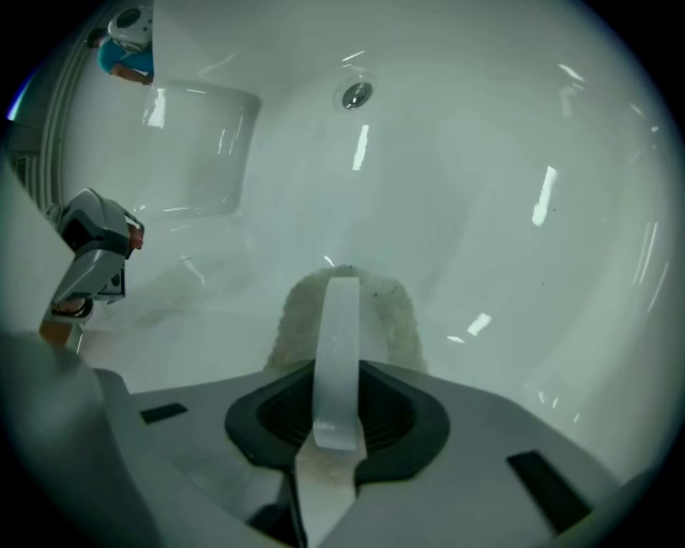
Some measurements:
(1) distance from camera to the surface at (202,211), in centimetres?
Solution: Roughly 51.3 centimetres.
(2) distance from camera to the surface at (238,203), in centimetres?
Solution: Roughly 48.0 centimetres.
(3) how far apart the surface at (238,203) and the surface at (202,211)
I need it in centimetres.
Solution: The distance is about 21.1 centimetres.
